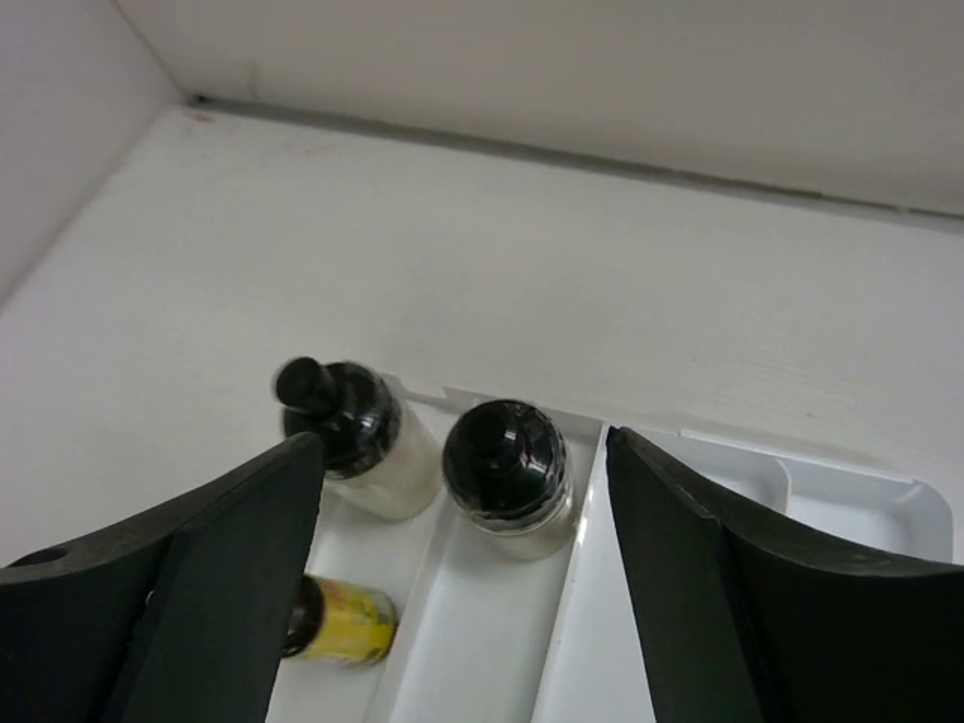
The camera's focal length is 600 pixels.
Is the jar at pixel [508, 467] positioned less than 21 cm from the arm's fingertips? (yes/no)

Yes.

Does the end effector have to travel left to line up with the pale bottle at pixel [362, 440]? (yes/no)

Yes.

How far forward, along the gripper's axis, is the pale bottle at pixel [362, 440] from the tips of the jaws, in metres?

0.075 m.

